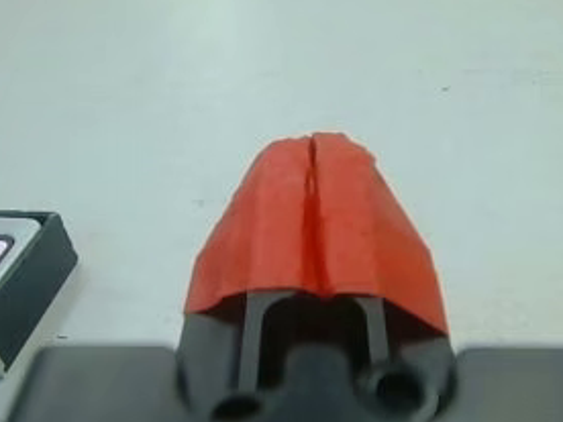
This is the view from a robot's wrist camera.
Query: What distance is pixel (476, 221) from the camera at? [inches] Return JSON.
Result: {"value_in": 7.9}
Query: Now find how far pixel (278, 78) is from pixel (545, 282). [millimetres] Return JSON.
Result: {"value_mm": 183}
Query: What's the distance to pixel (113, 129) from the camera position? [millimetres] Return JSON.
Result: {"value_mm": 286}
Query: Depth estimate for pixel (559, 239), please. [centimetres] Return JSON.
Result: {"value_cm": 19.0}
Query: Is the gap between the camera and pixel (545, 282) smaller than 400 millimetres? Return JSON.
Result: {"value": true}
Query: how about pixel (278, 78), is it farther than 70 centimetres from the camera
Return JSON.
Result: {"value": false}
